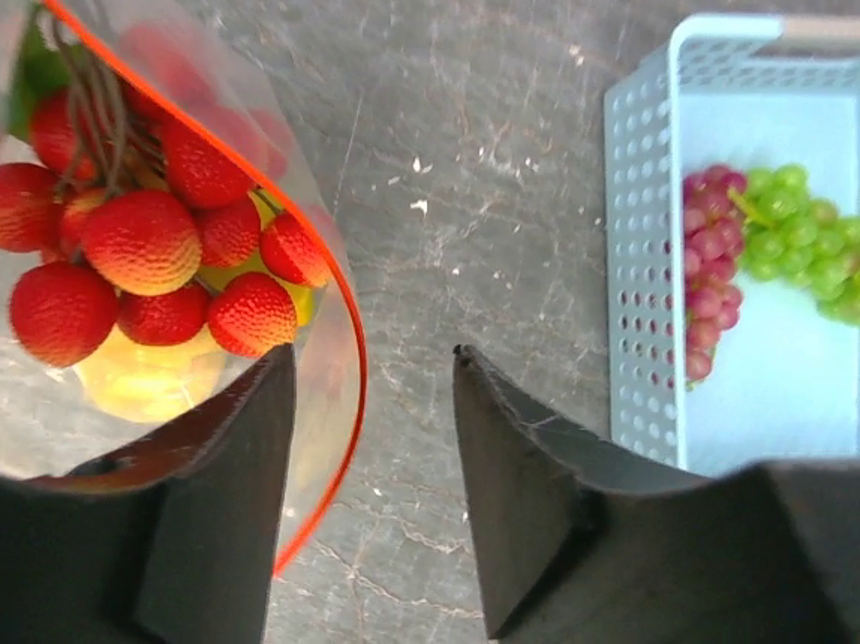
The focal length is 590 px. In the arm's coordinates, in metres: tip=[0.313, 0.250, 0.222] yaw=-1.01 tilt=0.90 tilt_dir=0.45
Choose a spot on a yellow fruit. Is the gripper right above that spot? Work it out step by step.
Yellow fruit: at (138, 382)
Where the gripper would land: (323, 316)
Gap right in the picture ≈ -0.087 m
Gap up in the picture ≈ -0.026 m
Picture right, in the arm's axes = (cos(yaw), sin(yaw)) = (cos(-1.01), sin(-1.01)) = (0.532, -0.847)
Picture up, in the arm's axes = (-sin(yaw), cos(yaw)) = (0.847, 0.532)
Move = gap right × picture right + gap up × picture up = -0.087 × (0.532, -0.847) + (-0.026) × (0.847, 0.532) = (-0.068, 0.060) m
Target = tip + move = (0.313, 0.250) + (-0.068, 0.060) = (0.245, 0.310) m
Length of the move = √((-0.068)² + 0.060²) = 0.091 m
Lined up (within 0.02 m)? 0.091 ≥ 0.02, so no
